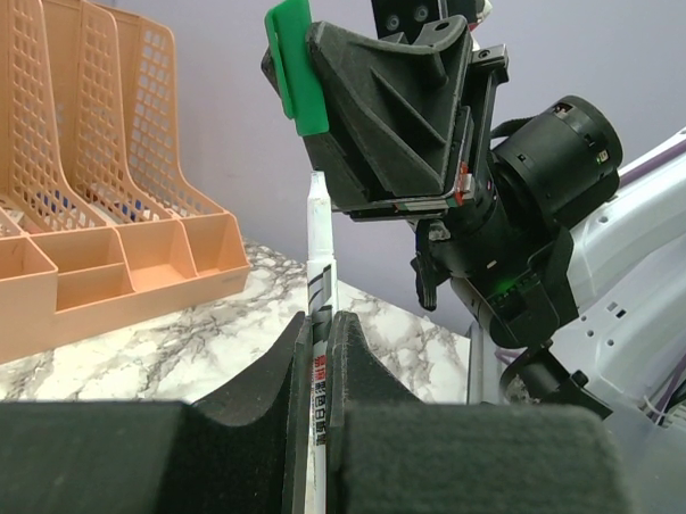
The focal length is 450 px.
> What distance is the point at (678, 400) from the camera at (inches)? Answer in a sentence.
From where the picture was taken, the point at (678, 400) is about 25.5 inches away.
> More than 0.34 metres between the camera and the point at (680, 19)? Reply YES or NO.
YES
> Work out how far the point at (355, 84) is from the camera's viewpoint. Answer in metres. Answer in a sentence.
In this image, the depth of the point at (355, 84) is roughly 0.155 metres.
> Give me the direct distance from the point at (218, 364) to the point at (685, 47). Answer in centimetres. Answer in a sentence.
Measured point to point, the point at (218, 364) and the point at (685, 47) are 65.3 centimetres apart.
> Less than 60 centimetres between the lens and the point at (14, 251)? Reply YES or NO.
YES
